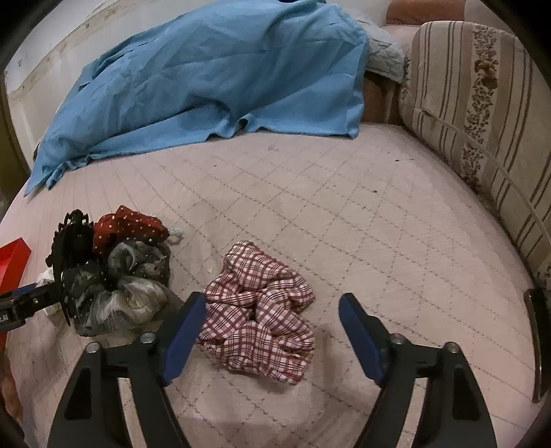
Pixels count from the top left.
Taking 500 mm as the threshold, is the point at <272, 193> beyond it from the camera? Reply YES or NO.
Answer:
NO
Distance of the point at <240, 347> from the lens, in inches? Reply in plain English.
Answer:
The point at <240, 347> is at a depth of 4.0 in.
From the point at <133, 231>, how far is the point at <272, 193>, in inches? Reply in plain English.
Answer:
As the crow flies, the point at <133, 231> to the point at <272, 193> is 5.8 in.
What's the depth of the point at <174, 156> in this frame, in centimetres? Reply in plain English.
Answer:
The point at <174, 156> has a depth from the camera of 30.9 cm.
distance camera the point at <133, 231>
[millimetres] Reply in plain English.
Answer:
Looking through the camera, the point at <133, 231> is about 133 mm away.
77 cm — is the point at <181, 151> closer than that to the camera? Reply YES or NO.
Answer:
YES
